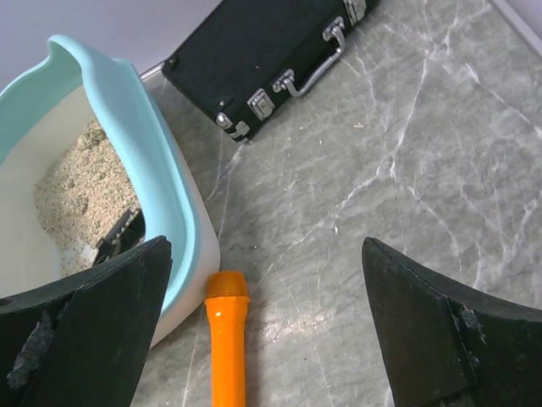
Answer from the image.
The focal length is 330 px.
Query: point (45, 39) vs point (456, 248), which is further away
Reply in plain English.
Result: Looking at point (45, 39) and point (456, 248), the one further back is point (45, 39).
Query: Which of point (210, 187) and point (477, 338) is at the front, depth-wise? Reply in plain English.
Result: Between point (210, 187) and point (477, 338), the one more in the foreground is point (477, 338).
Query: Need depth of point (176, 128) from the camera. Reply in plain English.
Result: Point (176, 128) appears at a camera distance of 0.549 m.
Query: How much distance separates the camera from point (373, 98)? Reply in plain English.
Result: Point (373, 98) appears at a camera distance of 0.414 m.
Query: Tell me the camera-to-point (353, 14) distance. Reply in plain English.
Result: In this image, the depth of point (353, 14) is roughly 0.437 m.
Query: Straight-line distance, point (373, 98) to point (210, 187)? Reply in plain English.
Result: The distance of point (373, 98) from point (210, 187) is about 0.247 m.
